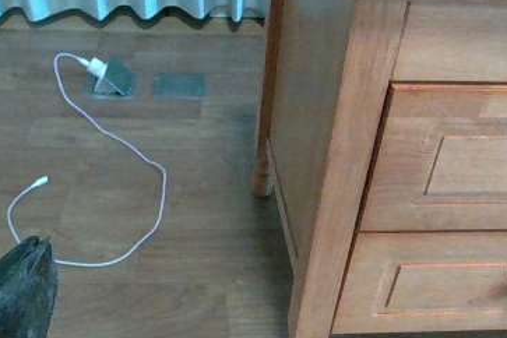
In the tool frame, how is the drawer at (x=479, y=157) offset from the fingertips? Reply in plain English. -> In the end effector's own frame, reaching the drawer at (x=479, y=157) takes a move of 21 centimeters right, 17 centimeters down and 32 centimeters forward.
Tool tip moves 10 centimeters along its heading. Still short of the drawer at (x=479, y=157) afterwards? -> yes
